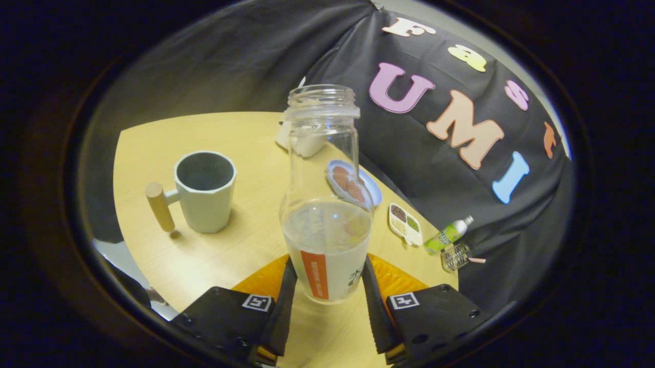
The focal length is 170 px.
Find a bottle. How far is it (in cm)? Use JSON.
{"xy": [326, 207], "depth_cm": 8.6}
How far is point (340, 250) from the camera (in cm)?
8.9
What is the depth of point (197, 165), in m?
0.177
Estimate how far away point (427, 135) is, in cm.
64.9
